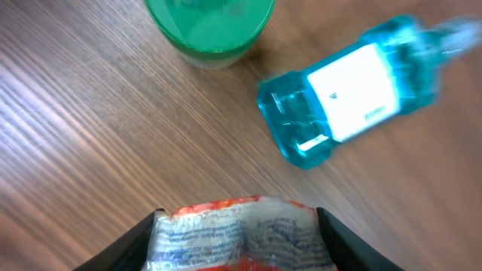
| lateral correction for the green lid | Left |
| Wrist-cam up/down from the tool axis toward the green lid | Up |
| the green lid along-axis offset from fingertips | 2.6 inches |
